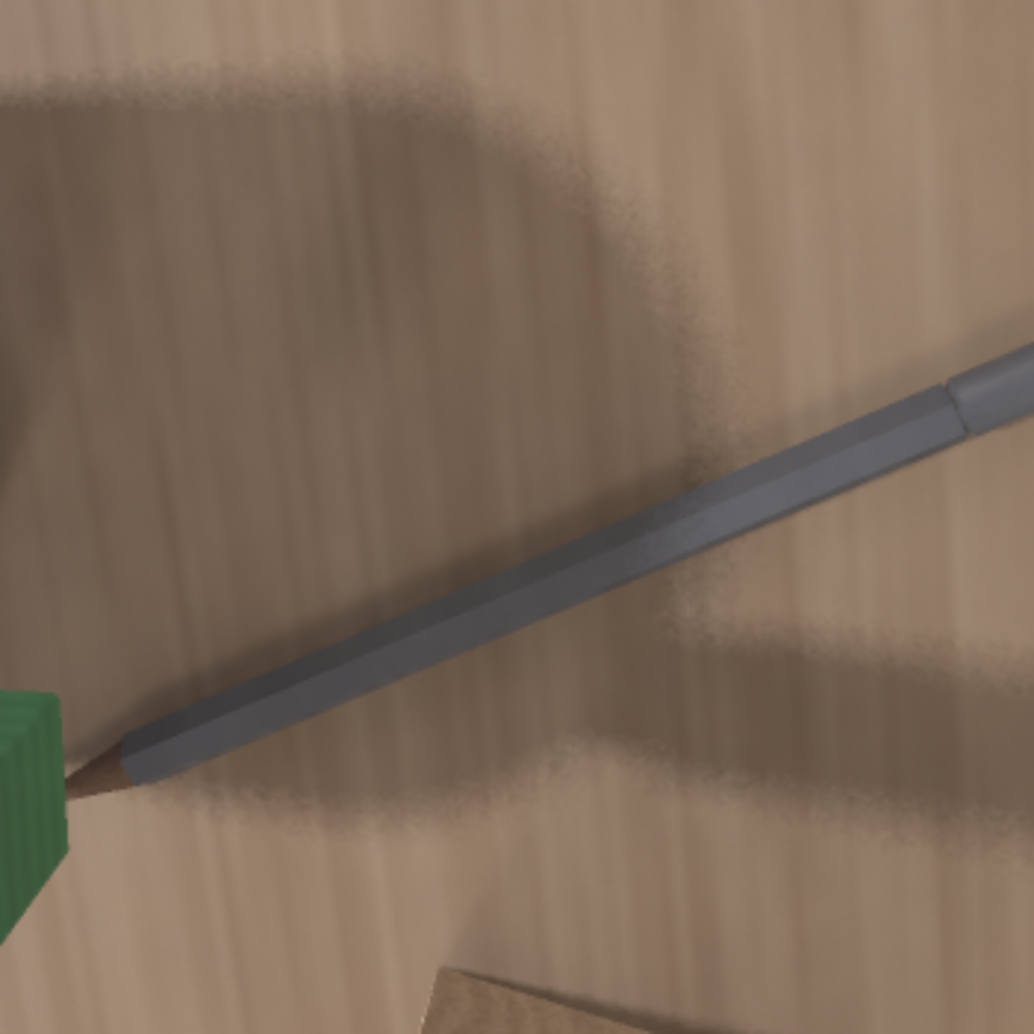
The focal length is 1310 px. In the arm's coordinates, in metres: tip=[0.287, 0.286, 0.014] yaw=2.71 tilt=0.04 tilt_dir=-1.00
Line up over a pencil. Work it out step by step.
Pencil: at (590, 567)
Spot straight below the gripper: (626, 647)
Offset right in the picture ≈ -0.005 m
Offset up in the picture ≈ 0.012 m
Picture right, in the arm's axes = (cos(yaw), sin(yaw)) = (cos(2.71), sin(2.71)) = (-0.908, 0.418)
Picture up, in the arm's axes = (-sin(yaw), cos(yaw)) = (-0.418, -0.908)
Move = offset right × picture right + offset up × picture up = -0.005 × (-0.908, 0.418) + 0.012 × (-0.418, -0.908) = (0.000, -0.013) m
Target = tip + move = (0.287, 0.286) + (0.000, -0.013) = (0.287, 0.273) m
Length of the move = √(0.000² + (-0.013)²) = 0.013 m
Already lined up (within 0.02 m)? 0.013 < 0.02, so yes
